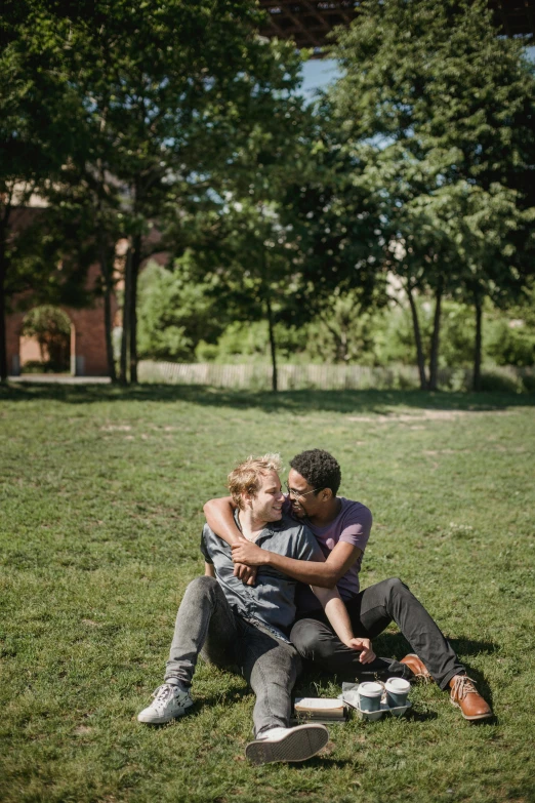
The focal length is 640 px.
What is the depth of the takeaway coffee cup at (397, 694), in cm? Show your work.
Edges: (396, 677), (396, 707)
Physical span ≈ 17.1 cm
Span in the image = 707 - 677 = 30 px
Depth = focal length × physical span / span in the image = 640 × 17.1 / 30 = 364.8 cm
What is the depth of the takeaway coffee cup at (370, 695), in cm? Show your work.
Edges: (370, 681), (370, 712)
Physical span ≈ 17.2 cm
Span in the image = 712 - 681 = 31 px
Depth = focal length × physical span / span in the image = 640 × 17.2 / 31 = 355.1 cm
